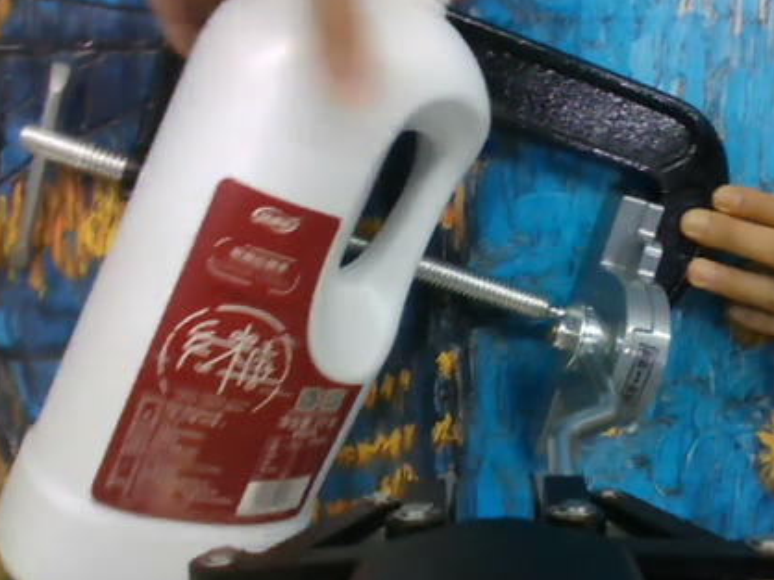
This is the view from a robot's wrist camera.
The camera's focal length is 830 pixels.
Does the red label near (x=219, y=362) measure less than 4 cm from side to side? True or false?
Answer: False
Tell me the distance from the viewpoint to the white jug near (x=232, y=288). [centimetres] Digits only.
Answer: 30.7
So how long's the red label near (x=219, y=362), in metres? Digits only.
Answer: 0.134
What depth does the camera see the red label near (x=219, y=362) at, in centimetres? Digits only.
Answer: 31.4
